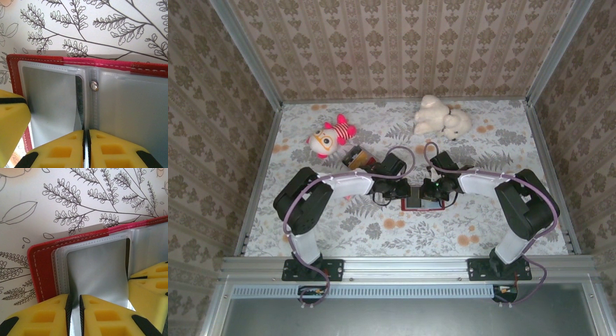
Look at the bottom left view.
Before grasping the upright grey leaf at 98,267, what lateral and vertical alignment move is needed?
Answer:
right 17 mm / up 16 mm
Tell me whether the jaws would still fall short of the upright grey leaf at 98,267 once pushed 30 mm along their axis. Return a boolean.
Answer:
false
